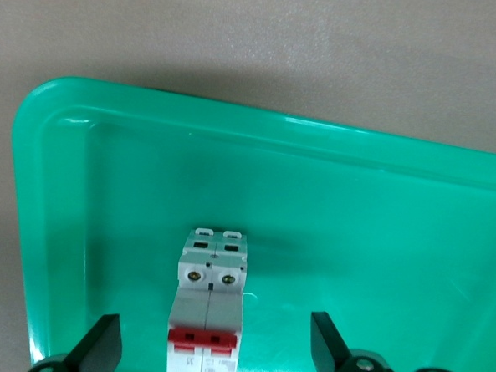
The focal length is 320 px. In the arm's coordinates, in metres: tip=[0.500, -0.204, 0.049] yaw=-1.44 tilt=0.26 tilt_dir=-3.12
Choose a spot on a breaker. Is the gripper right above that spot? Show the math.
Breaker: pixel (206, 316)
Spot straight below the gripper: (215, 318)
Error right in the picture ≈ -0.003 m
Error up in the picture ≈ 0.005 m
Picture right, in the arm's axes = (cos(yaw), sin(yaw)) = (cos(-1.44), sin(-1.44)) = (0.130, -0.991)
Picture up, in the arm's axes = (-sin(yaw), cos(yaw)) = (0.991, 0.130)
Move = error right × picture right + error up × picture up = -0.003 × (0.130, -0.991) + 0.005 × (0.991, 0.130) = (0.005, 0.004) m
Goal = tip + move = (0.500, -0.204) + (0.005, 0.004) = (0.505, -0.200) m
Length of the move = √(0.005² + 0.004²) = 0.006 m
Lined up (within 0.02 m)? 0.006 < 0.02, so yes
